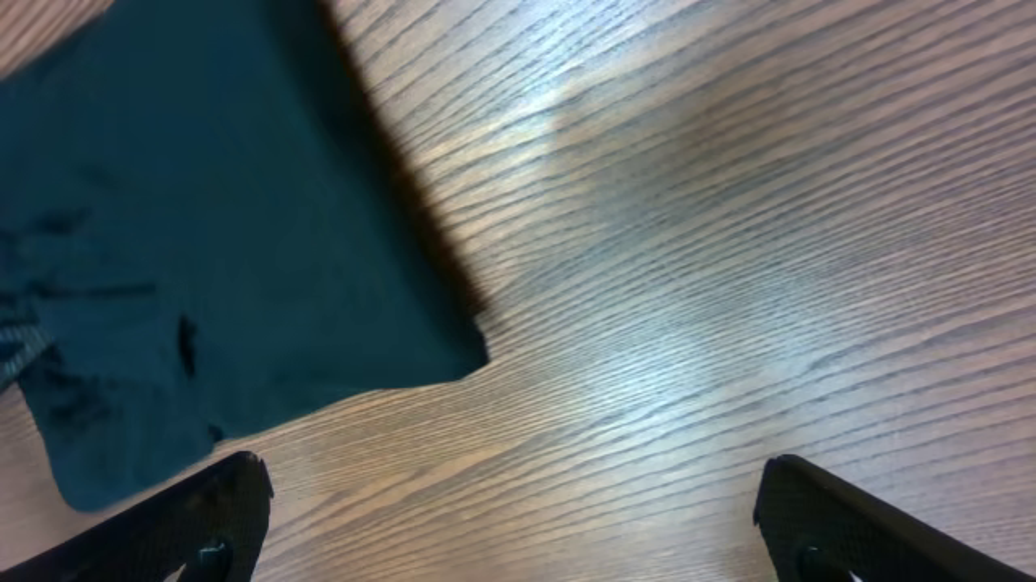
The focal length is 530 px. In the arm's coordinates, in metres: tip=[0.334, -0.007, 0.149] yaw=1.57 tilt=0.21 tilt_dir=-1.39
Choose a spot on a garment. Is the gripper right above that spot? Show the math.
Garment: at (220, 275)
Where the gripper would land: (588, 211)
Offset right in the picture ~ -0.204 m
Offset up in the picture ~ -0.054 m
Picture right, in the arm's axes = (cos(yaw), sin(yaw)) = (cos(1.57), sin(1.57)) = (0.001, 1.000)
Picture up, in the arm's axes = (-sin(yaw), cos(yaw)) = (-1.000, 0.001)
Move = offset right * picture right + offset up * picture up = -0.204 * (0.001, 1.000) + (-0.054) * (-1.000, 0.001) = (0.054, -0.204) m
Goal = tip + move = (0.334, -0.007) + (0.054, -0.204) = (0.388, -0.211) m
Length of the move = sqrt(0.054**2 + (-0.204)**2) = 0.211 m
Lined up (within 0.02 m)? 0.211 >= 0.02, so no
